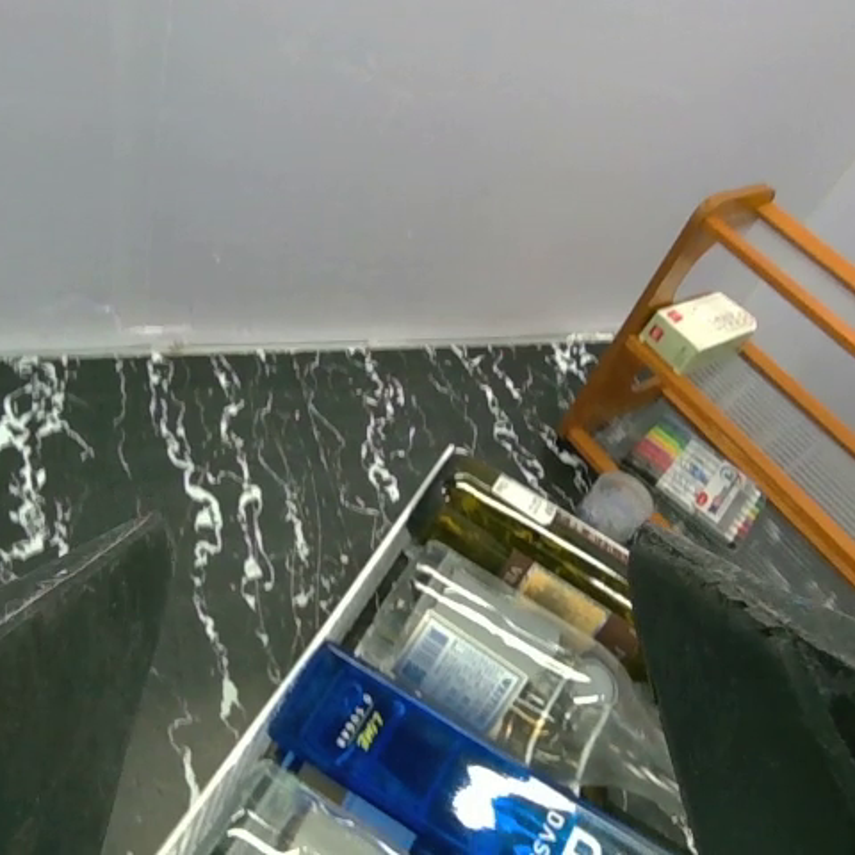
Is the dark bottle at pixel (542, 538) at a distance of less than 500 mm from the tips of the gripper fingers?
yes

